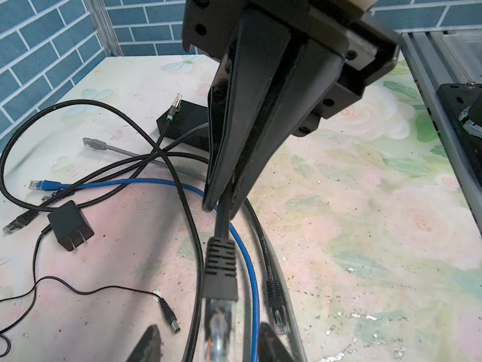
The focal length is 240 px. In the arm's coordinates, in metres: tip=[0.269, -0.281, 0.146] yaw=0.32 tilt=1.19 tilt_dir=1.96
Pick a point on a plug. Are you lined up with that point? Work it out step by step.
Plug: at (72, 230)
Going straight down, the gripper lands at: (204, 334)
Offset right in the picture ~ -0.174 m
Offset up in the picture ~ 0.134 m
Picture right, in the arm's axes = (cos(yaw), sin(yaw)) = (cos(0.32), sin(0.32)) = (0.949, 0.315)
Picture up, in the arm's axes = (-sin(yaw), cos(yaw)) = (-0.315, 0.949)
Move = offset right * picture right + offset up * picture up = -0.174 * (0.949, 0.315) + 0.134 * (-0.315, 0.949) = (-0.207, 0.072) m
Goal = tip + move = (0.269, -0.281) + (-0.207, 0.072) = (0.062, -0.209) m
Distance to move = sqrt((-0.207)**2 + 0.072**2) = 0.219 m
Lined up (within 0.02 m)? 0.219 >= 0.02, so no
